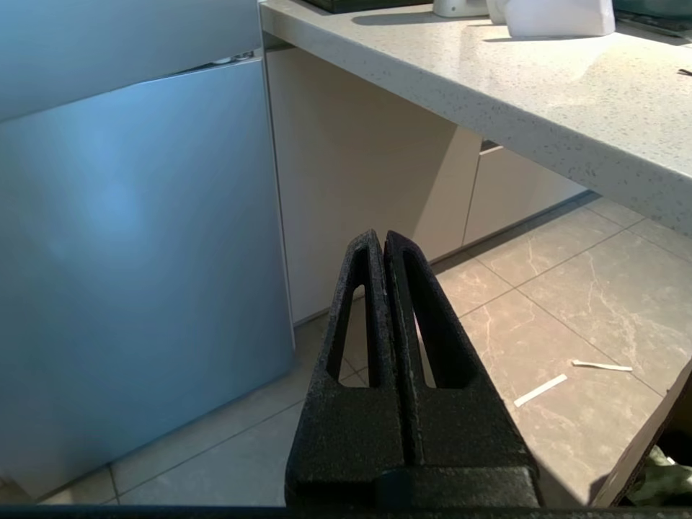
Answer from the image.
1. How far is the point at 21,458 from where the picture was taken? Reply in plain English.
Approximately 85.8 cm.
2. Which is nearer to us in this shot, the point at 225,419 or the point at 465,83? Reply in plain English.
It's the point at 465,83.
3. Which is closer to where the photo was taken from, the point at 60,403 or the point at 600,362? Reply in plain English.
The point at 60,403 is closer to the camera.
4. What's the depth of the point at 595,101 in this frame? Reply in plain English.
Looks like 42.2 cm.
5. In the actual world, the point at 60,403 is how far from the point at 21,458? Reply in plain English.
Looks like 13.8 cm.
6. Could you estimate how far the point at 295,273 is from the camera? Reply in plain English.
Roughly 110.5 cm.
7. distance the point at 225,419 and the point at 600,362
Reply in plain English.
About 95.5 cm.
8. I'd like to know the distance between the point at 295,273 and the point at 595,101. Reply in plain English.
It's about 78.6 cm.
